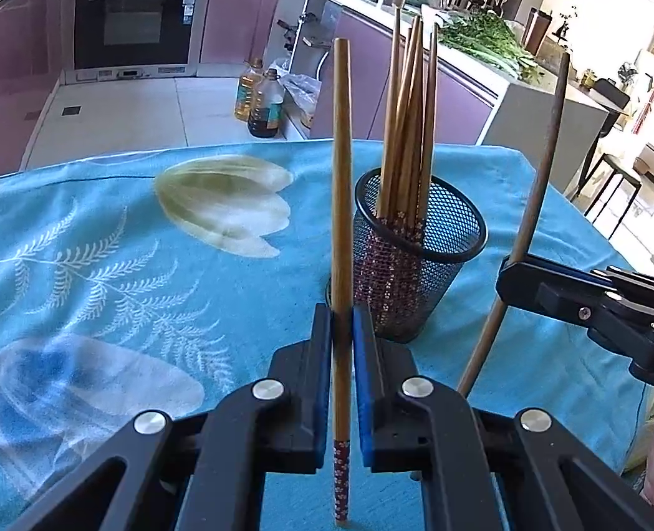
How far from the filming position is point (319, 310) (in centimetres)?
11.6

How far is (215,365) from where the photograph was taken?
0.737 feet

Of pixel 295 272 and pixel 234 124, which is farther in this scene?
pixel 234 124

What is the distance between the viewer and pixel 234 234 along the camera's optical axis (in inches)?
11.95

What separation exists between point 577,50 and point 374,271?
5261mm

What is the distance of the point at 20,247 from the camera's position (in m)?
0.224

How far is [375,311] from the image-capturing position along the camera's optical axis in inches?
9.71

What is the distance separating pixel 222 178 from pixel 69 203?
0.140 metres

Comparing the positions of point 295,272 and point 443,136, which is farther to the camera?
point 443,136

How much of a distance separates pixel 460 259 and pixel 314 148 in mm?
246

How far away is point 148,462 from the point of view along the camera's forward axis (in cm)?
5.9

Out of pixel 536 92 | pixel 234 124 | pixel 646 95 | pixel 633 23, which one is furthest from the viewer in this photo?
pixel 646 95

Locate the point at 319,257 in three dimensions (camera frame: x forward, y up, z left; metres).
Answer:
(0.310, 0.007, 0.006)

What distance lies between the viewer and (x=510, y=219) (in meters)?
0.419

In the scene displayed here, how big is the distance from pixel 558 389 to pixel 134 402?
309 mm

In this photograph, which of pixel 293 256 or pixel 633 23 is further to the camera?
pixel 633 23

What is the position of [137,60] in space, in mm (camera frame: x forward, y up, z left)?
(1859, 1191, 1161)

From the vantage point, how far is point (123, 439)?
0.208 ft

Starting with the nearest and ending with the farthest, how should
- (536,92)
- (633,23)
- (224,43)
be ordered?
(536,92), (224,43), (633,23)

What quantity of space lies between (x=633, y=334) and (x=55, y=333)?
11.56 inches

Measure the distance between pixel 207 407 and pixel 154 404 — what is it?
0.102ft

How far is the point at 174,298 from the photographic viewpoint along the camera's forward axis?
249 millimetres

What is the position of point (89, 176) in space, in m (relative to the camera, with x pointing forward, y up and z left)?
(0.280, 0.070, 0.207)
